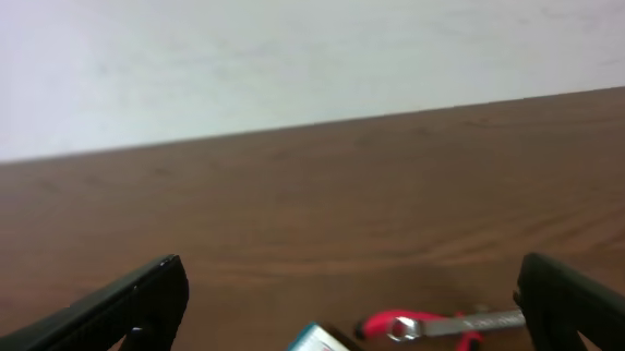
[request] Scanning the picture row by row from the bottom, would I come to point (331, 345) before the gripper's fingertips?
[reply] yes
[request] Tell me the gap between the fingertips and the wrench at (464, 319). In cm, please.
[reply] 20 cm
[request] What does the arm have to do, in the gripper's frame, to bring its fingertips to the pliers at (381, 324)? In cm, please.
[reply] right: 3 cm / down: 16 cm / forward: 12 cm
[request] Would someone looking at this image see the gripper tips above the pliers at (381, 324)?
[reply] yes
